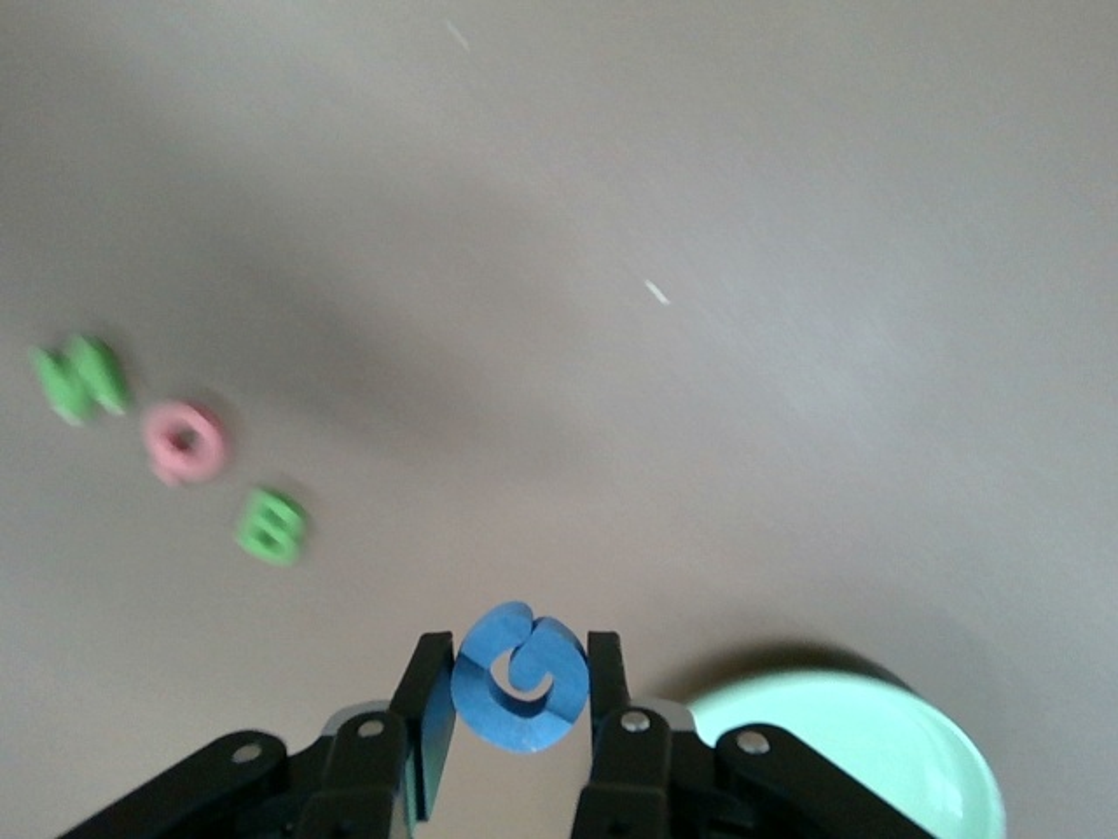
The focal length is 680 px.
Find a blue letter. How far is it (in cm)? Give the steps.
Position in the image: (517, 672)
Edges: (488, 742), (553, 618)
Size in pixels = √((553 - 488)² + (742 - 618)²) = 140 px
Physical size ≈ 3.0 cm
Depth = focal length × physical size / size in pixels = 680 × 3.0 / 140 = 14.6 cm
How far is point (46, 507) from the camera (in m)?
0.32
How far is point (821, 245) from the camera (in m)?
0.29
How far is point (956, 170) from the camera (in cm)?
28.5
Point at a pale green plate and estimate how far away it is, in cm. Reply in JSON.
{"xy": [855, 755], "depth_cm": 35.1}
